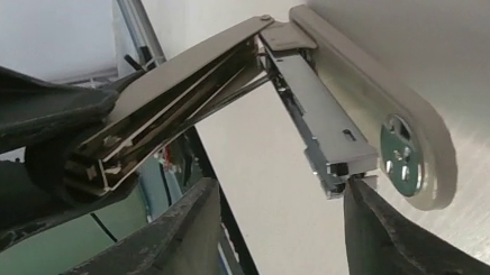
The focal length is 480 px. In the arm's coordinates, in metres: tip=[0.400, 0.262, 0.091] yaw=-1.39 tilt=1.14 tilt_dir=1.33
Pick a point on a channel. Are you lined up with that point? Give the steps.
Channel: at (316, 120)
Spot straight below the gripper: (385, 155)
Error right in the picture ≈ -0.021 m
Error up in the picture ≈ 0.007 m
Picture right, in the arm's axes = (cos(yaw), sin(yaw)) = (cos(-1.39), sin(-1.39)) = (0.180, -0.984)
Picture up, in the arm's axes = (-sin(yaw), cos(yaw)) = (0.984, 0.180)
Move = error right · picture right + error up · picture up = -0.021 · (0.180, -0.984) + 0.007 · (0.984, 0.180) = (0.003, 0.022) m
Target = tip + move = (0.400, 0.262) + (0.003, 0.022) = (0.403, 0.284) m
Length of the move = √(0.003² + 0.022²) = 0.022 m
Lined up (within 0.02 m)? 0.022 ≥ 0.02, so no
